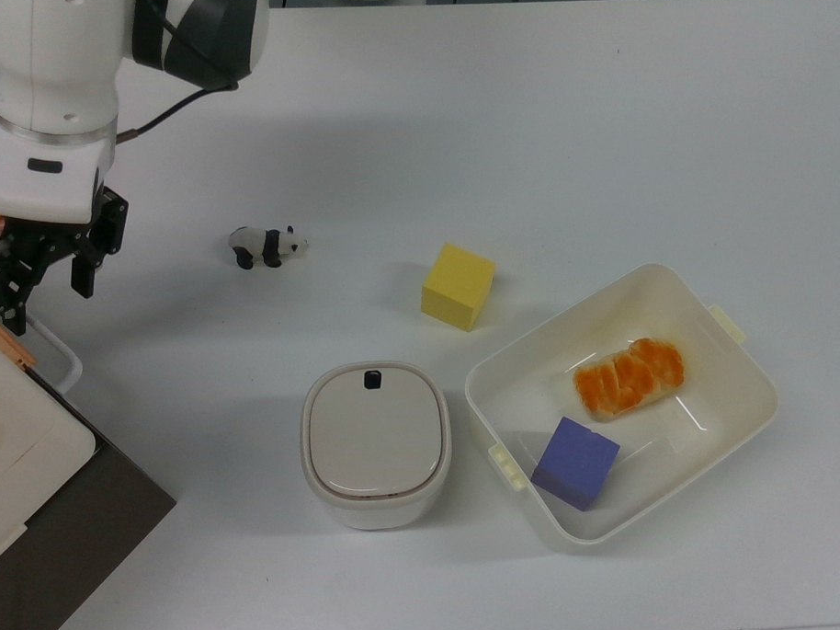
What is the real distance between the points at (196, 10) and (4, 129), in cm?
15.6
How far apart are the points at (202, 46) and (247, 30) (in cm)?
3.5
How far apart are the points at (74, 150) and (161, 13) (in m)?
0.12
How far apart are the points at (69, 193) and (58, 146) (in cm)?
3.7
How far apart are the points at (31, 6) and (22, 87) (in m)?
0.06
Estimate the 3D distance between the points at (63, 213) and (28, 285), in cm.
13.9
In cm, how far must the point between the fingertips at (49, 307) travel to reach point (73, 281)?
3.5
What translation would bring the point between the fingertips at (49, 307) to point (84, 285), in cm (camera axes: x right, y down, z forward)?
2.4, -2.0, 1.7
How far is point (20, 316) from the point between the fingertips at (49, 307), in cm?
4.5
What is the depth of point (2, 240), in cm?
63.9
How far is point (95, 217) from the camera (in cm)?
65.2
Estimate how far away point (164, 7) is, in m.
0.58
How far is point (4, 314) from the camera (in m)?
0.69
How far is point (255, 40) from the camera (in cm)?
61.5
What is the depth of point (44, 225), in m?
0.62
